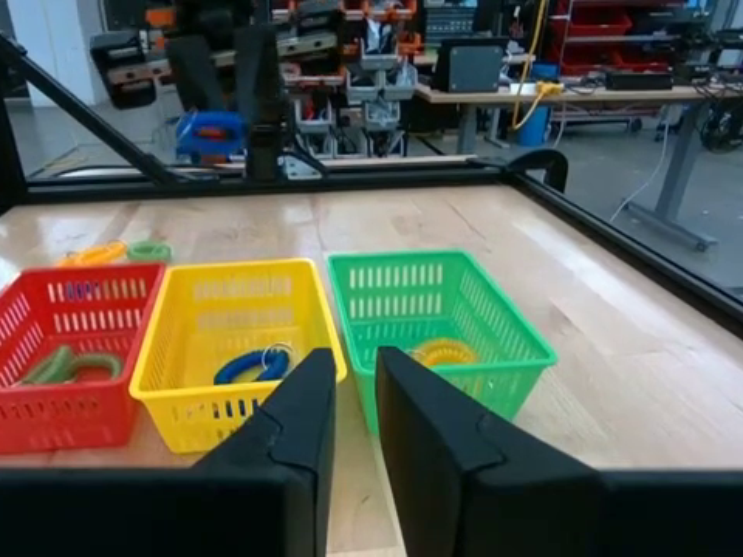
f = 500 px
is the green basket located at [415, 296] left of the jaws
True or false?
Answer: False
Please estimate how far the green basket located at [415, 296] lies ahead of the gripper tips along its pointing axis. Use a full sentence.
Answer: The along-axis distance from the fingertips to the green basket located at [415, 296] works out to 27.2 cm.
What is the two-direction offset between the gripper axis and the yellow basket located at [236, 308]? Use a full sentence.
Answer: To line the gripper up with the yellow basket located at [236, 308] in its own frame, it should move 6.4 cm left and 9.8 cm down.
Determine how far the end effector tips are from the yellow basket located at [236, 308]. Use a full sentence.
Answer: The distance from the fingertips to the yellow basket located at [236, 308] is 28.4 cm.
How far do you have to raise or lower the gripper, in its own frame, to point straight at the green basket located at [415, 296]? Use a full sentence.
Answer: The up/down offset of the green basket located at [415, 296] from the tool axis, in the end effector's frame, is 9.3 cm down.
